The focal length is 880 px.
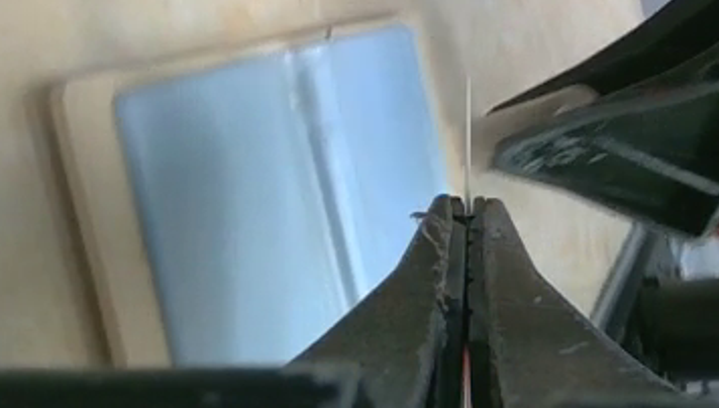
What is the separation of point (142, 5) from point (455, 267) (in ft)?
0.39

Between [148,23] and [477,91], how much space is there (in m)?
0.19

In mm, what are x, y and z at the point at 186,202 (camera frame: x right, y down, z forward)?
(-37, -1, 200)

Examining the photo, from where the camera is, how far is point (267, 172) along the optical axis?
0.22m

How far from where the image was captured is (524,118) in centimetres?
29.8

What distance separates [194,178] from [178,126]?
1.2cm

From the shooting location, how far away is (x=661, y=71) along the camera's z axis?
0.955 ft

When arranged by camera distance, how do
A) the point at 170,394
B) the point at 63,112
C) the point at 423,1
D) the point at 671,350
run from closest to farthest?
the point at 170,394 < the point at 63,112 < the point at 423,1 < the point at 671,350

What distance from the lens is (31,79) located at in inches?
6.78

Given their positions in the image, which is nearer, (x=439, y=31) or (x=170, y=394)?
(x=170, y=394)

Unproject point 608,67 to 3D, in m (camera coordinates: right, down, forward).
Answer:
(0.087, -0.047, 0.293)

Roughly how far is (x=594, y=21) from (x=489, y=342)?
498 mm

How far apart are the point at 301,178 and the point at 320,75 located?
33mm

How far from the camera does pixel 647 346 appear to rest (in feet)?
1.61

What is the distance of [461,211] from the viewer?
0.443 ft

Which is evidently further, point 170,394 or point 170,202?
point 170,202

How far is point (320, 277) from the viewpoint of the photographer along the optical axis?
239mm

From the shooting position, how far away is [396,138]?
0.924 ft

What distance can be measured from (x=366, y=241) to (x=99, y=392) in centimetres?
22.6

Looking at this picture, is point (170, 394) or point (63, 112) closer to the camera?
point (170, 394)

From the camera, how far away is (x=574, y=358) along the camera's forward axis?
0.263 ft

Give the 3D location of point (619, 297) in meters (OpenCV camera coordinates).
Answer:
(0.148, 0.053, 0.492)

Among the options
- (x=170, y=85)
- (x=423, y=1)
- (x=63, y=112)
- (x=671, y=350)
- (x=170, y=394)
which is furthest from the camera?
(x=671, y=350)
